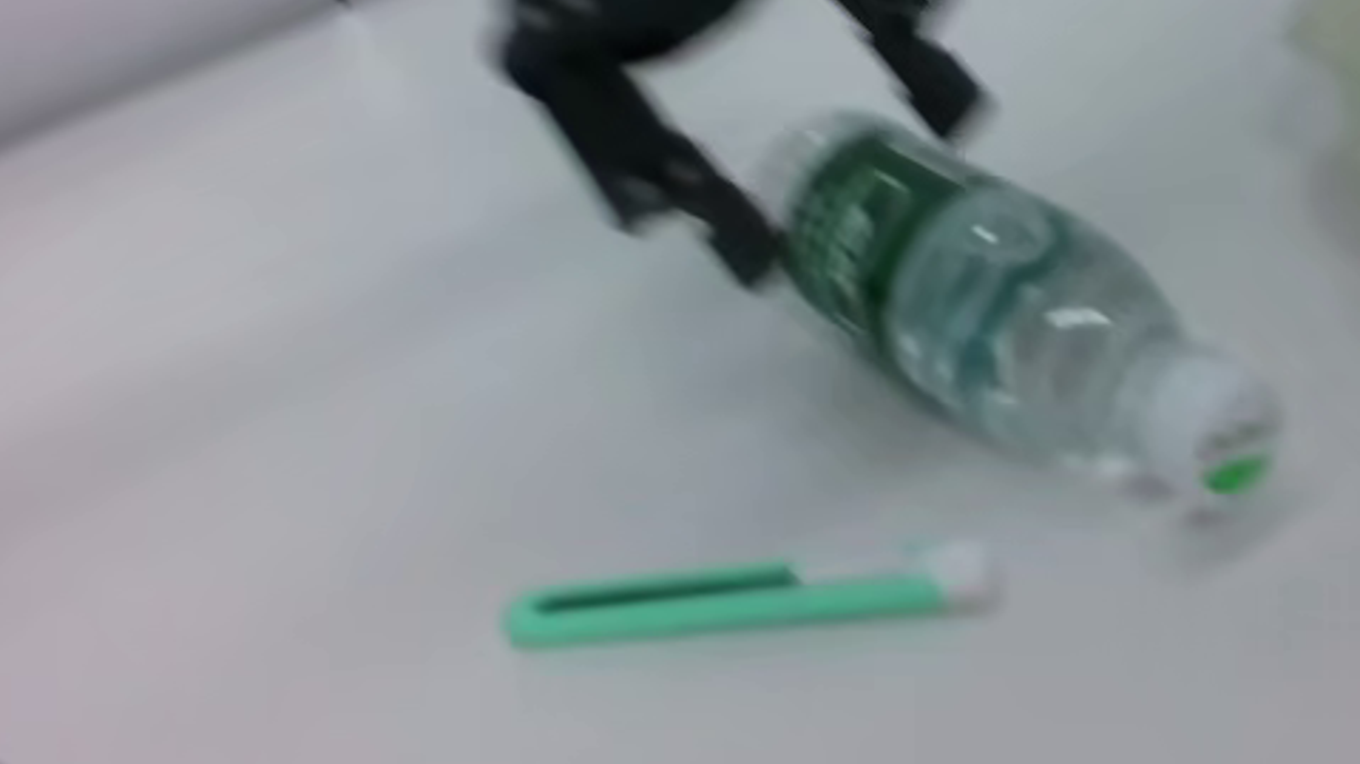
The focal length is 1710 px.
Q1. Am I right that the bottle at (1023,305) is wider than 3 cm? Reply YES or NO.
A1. YES

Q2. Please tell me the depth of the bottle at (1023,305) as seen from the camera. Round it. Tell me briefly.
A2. Maybe 42 cm.

